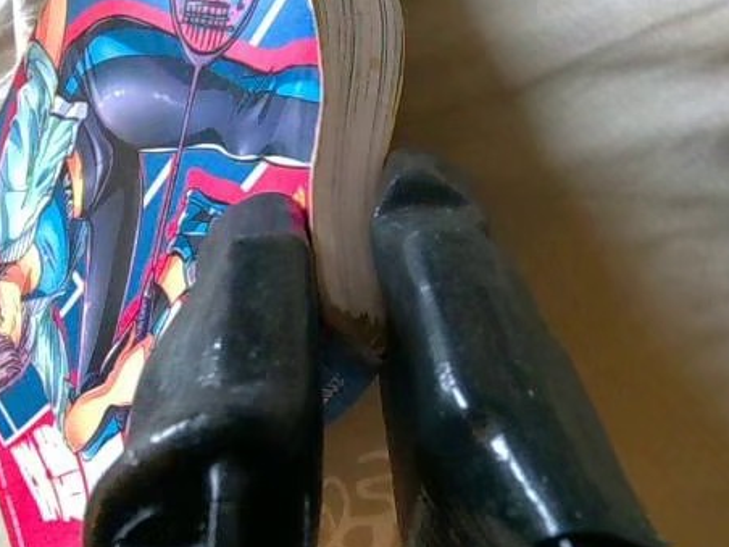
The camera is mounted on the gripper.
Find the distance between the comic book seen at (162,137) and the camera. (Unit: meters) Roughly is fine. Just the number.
0.15
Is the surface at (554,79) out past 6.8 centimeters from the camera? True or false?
True.
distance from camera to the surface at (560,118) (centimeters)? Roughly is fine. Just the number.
11
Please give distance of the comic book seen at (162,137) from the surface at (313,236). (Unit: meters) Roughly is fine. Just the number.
0.09
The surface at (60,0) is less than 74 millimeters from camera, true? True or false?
False.
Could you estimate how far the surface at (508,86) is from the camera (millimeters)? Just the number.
117
